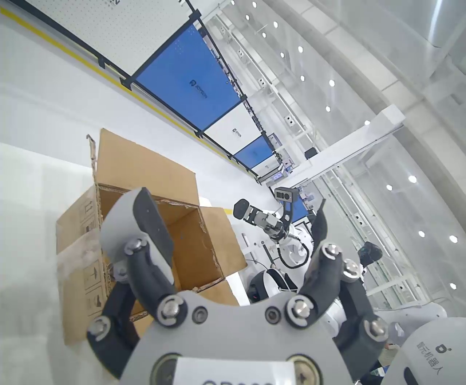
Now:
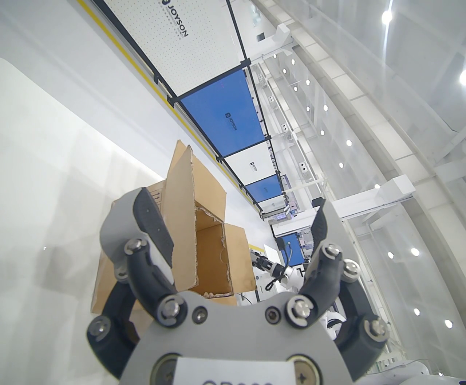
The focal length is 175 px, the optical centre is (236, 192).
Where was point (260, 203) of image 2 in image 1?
[253, 169]
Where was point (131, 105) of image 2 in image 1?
[81, 101]
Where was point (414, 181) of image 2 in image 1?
[403, 109]
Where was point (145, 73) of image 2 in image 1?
[88, 60]
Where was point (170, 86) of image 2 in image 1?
[120, 66]
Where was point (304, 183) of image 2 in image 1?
[294, 137]
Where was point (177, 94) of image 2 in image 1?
[130, 74]
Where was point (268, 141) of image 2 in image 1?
[244, 102]
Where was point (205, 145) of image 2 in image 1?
[180, 123]
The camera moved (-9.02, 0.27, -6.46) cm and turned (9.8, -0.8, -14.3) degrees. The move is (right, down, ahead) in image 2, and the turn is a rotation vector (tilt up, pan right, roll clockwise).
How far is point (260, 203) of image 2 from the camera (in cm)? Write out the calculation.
Same point in image 1: (253, 169)
Lens distortion: small
Corrected for the turn = (253, 169) rotated by (-9.8, 0.8, 14.3) degrees = (257, 204)
Parallax in x = 257 − 260 = -3 px, too small to triangulate
Depth by eye ≈ 523.1 cm
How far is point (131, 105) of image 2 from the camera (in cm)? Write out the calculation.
Same point in image 1: (81, 101)
Lens distortion: too large to triangulate
Depth by eye ≈ 156.2 cm
